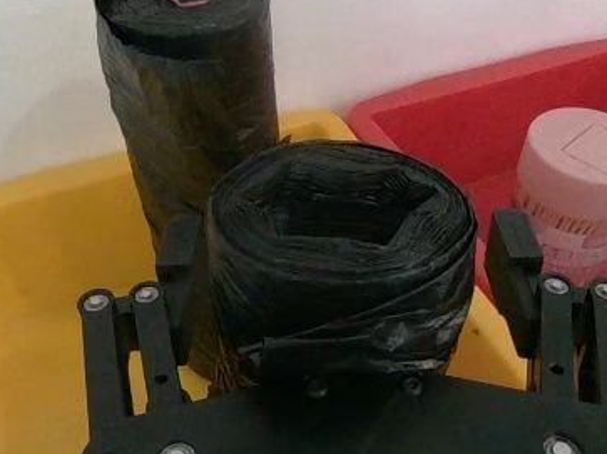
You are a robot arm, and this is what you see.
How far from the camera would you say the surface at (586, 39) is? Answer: 14.3 in
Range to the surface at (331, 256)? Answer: 4.9 in
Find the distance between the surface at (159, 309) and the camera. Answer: 5.8 in
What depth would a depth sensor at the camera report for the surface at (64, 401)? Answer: 10.9 in
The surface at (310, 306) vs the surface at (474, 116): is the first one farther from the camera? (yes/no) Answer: no
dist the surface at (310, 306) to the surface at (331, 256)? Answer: 0.4 in
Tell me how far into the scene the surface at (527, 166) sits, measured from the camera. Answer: 10.9 in
